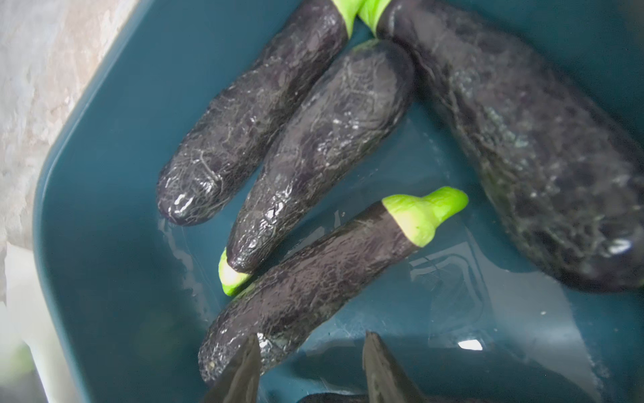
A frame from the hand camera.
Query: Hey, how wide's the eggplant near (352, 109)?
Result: roughly 3.5cm
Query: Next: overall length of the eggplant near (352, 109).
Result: roughly 14.2cm
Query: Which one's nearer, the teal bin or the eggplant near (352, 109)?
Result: the eggplant
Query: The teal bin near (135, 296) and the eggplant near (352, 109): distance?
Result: roughly 16.0cm
